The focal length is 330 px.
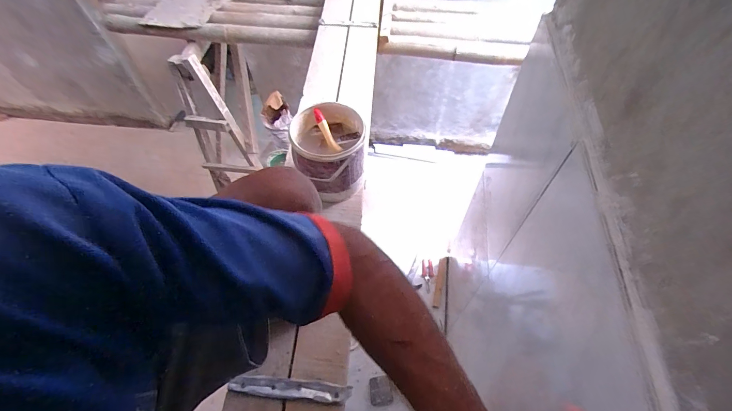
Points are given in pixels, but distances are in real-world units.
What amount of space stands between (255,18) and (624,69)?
67.49 inches

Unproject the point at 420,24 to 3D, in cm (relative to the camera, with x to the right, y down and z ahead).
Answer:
(24.5, -82.3, 147.4)

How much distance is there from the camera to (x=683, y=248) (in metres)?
0.29

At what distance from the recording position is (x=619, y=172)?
1.307 ft

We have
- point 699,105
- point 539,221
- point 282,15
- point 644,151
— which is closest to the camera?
point 699,105

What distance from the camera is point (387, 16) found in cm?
151.0

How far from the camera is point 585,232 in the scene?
134.7 centimetres

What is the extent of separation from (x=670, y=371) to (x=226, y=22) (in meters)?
2.01

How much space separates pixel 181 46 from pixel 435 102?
1.81 metres

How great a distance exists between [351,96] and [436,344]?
3.753 feet

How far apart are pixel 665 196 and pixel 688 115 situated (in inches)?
3.06

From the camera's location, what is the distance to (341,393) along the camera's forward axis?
64.3 centimetres

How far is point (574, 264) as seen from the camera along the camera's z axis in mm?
1377

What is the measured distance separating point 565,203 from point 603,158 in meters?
1.09

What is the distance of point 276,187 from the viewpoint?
36.2cm

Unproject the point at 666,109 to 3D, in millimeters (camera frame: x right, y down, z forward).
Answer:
(309, -99, 335)

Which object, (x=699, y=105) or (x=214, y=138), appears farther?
(x=214, y=138)

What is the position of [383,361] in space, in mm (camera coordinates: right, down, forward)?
(15, 132, 274)

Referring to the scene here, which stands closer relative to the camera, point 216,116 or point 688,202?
point 688,202

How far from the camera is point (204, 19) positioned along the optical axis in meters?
1.63

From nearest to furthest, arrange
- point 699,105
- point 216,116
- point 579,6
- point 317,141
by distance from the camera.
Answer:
point 699,105 < point 579,6 < point 317,141 < point 216,116

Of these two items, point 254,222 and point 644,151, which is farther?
point 644,151

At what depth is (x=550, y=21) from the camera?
684 mm
